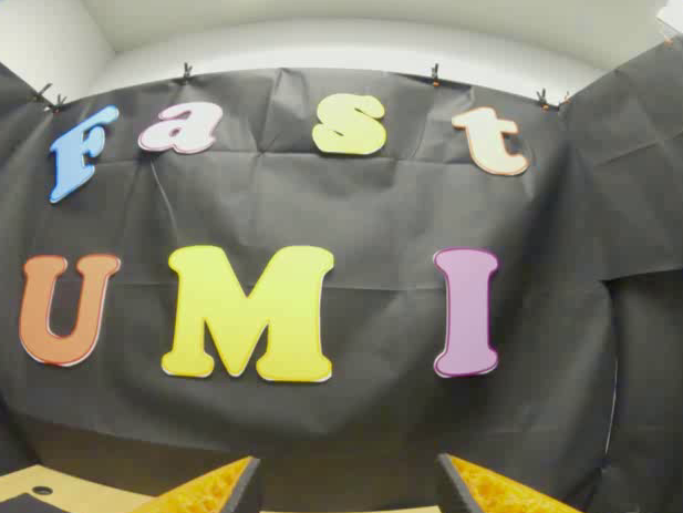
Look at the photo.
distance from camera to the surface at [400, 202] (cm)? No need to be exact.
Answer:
80 centimeters
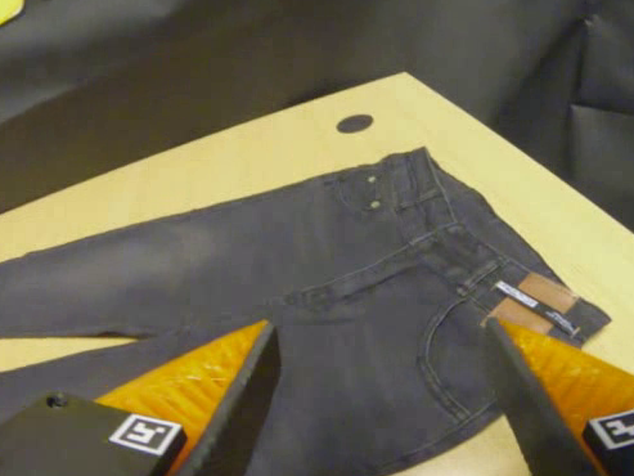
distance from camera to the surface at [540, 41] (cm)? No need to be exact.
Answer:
61 centimeters
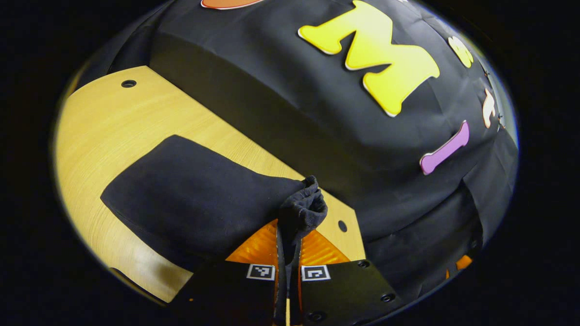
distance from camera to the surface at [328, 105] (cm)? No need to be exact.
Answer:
35 centimeters
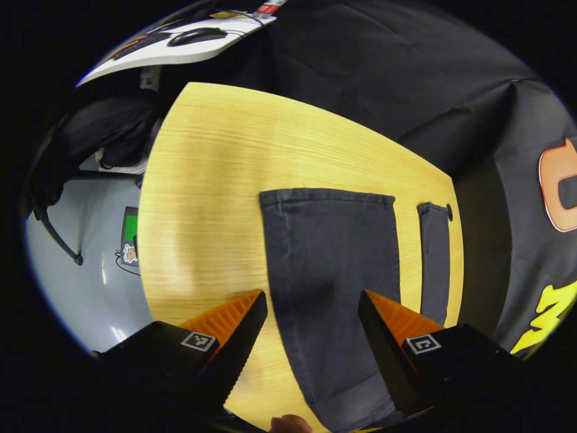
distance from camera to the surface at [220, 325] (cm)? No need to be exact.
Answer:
9 centimeters
